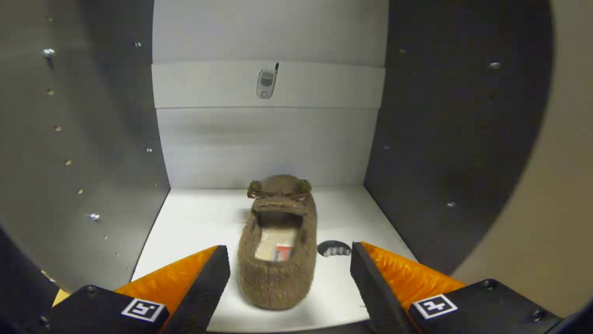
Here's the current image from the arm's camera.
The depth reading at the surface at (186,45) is 11.2 inches.
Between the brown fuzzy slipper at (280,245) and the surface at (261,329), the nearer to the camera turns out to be the surface at (261,329).
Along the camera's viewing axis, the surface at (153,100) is 12.4 inches out.
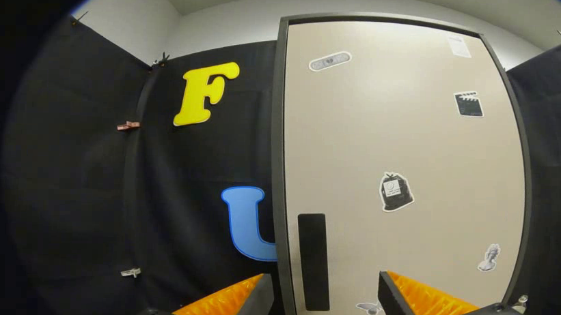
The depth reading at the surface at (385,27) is 10.3 inches.
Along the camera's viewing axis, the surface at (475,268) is 6.5 inches out.
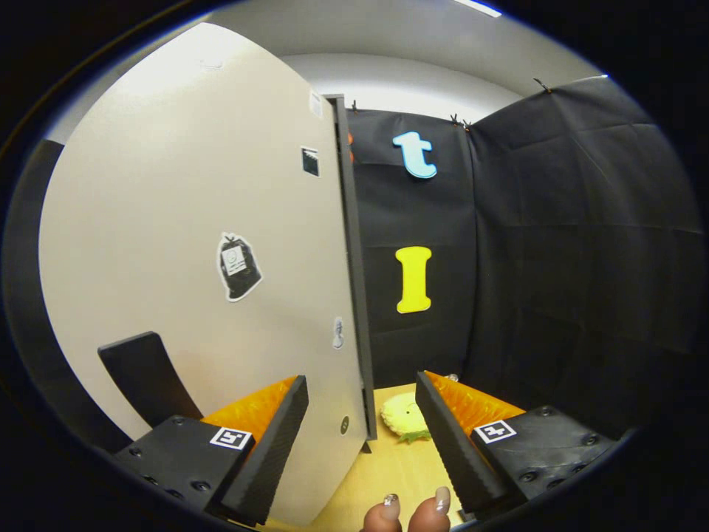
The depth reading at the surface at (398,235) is 37.8 inches.
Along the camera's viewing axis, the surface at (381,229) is 37.4 inches out.
